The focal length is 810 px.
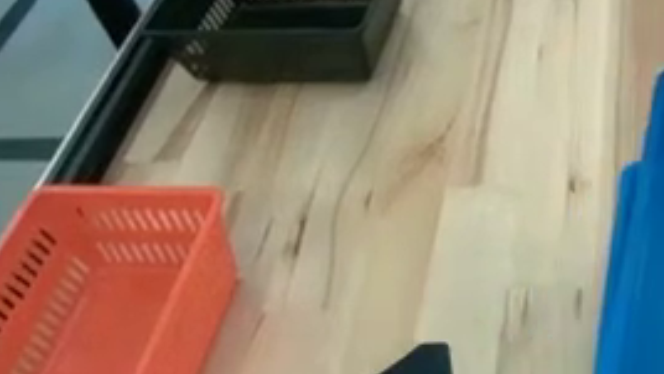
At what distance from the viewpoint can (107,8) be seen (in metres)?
0.692

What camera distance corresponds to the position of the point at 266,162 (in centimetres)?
52.2

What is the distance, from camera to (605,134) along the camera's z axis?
45.3 centimetres

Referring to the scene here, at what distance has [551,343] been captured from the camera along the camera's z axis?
37.5 centimetres

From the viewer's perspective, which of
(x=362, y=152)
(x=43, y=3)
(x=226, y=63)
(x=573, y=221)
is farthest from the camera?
(x=43, y=3)

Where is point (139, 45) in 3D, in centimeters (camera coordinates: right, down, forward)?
(-12.8, -9.8, 61.5)

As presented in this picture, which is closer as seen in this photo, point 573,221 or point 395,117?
point 573,221

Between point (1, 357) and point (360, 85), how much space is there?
0.850 ft

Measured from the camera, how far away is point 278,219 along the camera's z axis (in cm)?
48.6

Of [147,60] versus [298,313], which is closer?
[298,313]

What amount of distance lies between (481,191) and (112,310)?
0.694 ft

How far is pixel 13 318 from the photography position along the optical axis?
44.9 centimetres

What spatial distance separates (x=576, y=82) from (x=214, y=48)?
0.235m

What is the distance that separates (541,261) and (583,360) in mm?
63

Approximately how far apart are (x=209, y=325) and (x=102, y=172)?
0.171 meters

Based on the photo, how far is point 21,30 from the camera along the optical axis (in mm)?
2451

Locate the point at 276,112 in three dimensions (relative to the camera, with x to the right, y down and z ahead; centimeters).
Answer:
(-3.3, -4.8, 55.1)

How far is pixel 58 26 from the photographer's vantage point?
7.943 feet

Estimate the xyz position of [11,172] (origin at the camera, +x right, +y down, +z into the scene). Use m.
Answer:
(-0.702, -0.027, 2.030)

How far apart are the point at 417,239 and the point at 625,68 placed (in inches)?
6.91

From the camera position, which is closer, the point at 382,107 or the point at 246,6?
the point at 382,107

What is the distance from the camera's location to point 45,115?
2.148m

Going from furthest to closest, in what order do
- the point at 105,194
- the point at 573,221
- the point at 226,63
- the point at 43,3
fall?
the point at 43,3 > the point at 226,63 > the point at 105,194 > the point at 573,221
